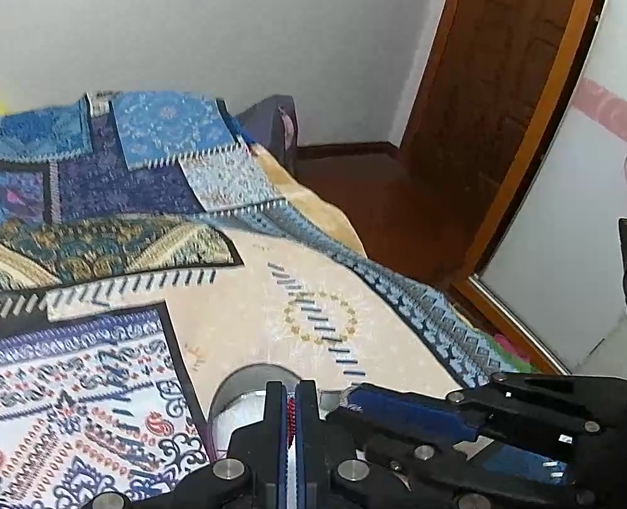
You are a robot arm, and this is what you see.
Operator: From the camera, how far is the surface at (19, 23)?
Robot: It's about 30.8 inches away.
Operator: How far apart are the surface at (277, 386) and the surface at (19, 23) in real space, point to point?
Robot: I'd say 53.6 inches.
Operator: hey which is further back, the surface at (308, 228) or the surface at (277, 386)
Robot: It would be the surface at (308, 228).
